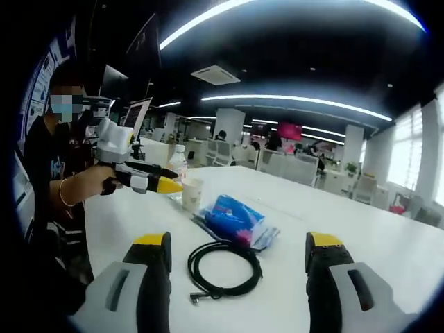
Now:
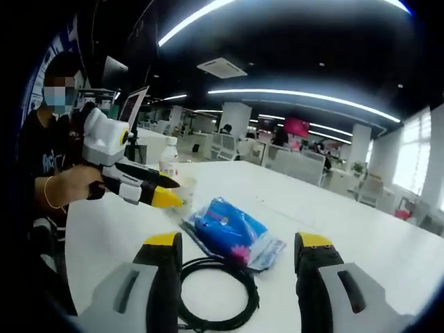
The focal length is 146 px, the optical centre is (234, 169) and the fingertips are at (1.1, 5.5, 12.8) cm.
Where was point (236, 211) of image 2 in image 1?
[238, 203]
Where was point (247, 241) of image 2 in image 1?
[249, 225]
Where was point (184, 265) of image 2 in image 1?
[197, 249]
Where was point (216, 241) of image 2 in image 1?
[224, 228]
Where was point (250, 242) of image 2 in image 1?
[251, 225]
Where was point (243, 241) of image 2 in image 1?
[246, 226]
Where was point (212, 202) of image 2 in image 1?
[218, 198]
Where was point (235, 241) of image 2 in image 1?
[239, 226]
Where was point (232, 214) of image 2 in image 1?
[235, 206]
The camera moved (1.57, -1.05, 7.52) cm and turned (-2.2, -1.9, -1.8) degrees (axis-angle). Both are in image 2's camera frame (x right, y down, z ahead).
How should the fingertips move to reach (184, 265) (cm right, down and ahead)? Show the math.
Match in image 1: (197, 249)
Lens distortion: too large to triangulate
Depth ≈ 19.1 cm
Right of the camera ≈ -8.2 cm
Down from the camera ≈ 15.7 cm
Offset = (right, down, depth) − fingertips = (-8.2, 15.7, 19.1) − (1.1, 5.5, 12.8) = (-9.3, 10.2, 6.3) cm
Between the fingers? no
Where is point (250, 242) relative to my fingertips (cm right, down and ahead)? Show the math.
Match in image 1: (251, 225)
Lens distortion: too large to triangulate
Depth ≈ 22.5 cm
Right of the camera ≈ 2.6 cm
Down from the camera ≈ 12.4 cm
Offset = (right, down, depth) − fingertips = (2.6, 12.4, 22.5) − (1.1, 5.5, 12.8) = (1.5, 6.9, 9.7) cm
Between the fingers? no
